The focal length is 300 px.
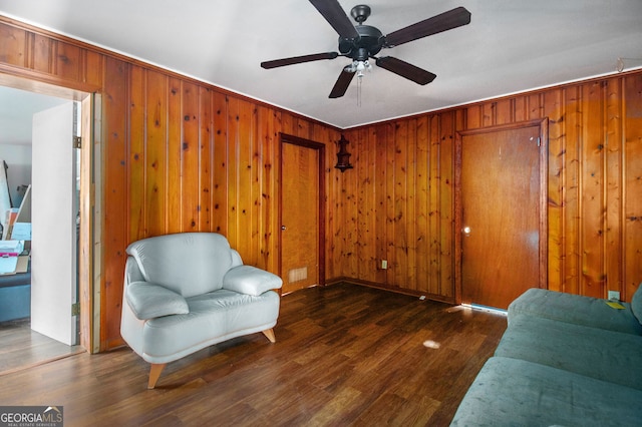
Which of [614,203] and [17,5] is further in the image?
[614,203]

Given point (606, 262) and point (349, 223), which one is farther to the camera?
point (349, 223)

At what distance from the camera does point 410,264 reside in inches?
163

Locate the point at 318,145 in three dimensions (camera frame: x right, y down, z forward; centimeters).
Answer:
(-4, -101, 450)

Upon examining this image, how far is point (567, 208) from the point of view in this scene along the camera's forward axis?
3070mm

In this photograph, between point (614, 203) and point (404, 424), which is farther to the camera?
point (614, 203)

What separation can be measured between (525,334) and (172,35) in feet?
10.1

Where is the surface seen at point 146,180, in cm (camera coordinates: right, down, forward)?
(-156, -29, 270)

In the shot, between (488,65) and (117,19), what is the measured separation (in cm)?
295

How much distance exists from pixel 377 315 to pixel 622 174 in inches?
106

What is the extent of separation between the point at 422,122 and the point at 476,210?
1347 millimetres

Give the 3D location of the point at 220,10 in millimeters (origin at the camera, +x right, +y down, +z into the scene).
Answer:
(-652, -1313, 1946)

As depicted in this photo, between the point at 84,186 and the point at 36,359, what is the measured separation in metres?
1.35

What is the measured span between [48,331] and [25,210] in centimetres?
206

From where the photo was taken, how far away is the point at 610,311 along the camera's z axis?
1.92 metres

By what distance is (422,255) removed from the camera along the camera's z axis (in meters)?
4.03

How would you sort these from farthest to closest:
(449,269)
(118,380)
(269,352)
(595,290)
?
(449,269) → (595,290) → (269,352) → (118,380)

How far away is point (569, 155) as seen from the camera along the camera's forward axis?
3.06 metres

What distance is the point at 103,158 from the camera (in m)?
2.45

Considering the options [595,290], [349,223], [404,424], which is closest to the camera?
[404,424]

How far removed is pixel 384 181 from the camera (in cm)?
441

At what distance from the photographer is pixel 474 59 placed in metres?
2.58

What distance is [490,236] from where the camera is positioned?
11.5ft
